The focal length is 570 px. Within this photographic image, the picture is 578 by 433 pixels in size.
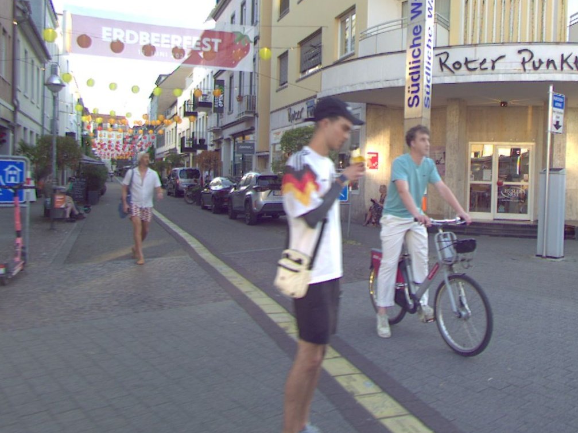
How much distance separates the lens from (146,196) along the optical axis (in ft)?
31.0

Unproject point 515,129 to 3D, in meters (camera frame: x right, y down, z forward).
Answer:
(6.54, -2.41, 15.94)

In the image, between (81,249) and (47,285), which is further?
(81,249)

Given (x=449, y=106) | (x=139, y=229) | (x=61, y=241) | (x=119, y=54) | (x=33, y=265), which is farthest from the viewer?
(x=119, y=54)

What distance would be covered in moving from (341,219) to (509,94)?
13.3 metres

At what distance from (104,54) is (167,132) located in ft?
187

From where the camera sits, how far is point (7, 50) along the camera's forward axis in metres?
24.2

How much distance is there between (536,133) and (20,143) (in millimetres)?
20792

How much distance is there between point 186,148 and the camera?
5277 cm

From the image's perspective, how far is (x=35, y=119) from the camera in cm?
3369

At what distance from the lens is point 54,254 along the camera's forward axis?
31.2 feet

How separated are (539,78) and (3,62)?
2051 cm

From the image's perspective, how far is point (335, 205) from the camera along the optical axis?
9.38ft

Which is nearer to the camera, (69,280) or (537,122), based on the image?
(69,280)

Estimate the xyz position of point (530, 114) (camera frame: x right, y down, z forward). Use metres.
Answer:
(6.93, -2.80, 15.79)

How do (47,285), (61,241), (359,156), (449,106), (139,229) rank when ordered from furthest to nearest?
(449,106) → (61,241) → (139,229) → (47,285) → (359,156)

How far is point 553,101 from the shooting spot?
34.1 feet

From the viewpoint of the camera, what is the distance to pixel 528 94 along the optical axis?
569 inches

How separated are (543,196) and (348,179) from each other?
29.9ft

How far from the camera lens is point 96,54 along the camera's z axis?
17.9 m

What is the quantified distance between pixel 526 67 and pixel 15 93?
21955 millimetres

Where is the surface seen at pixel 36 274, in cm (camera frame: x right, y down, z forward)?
(-325, 72, 767)

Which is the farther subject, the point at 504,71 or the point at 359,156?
the point at 504,71
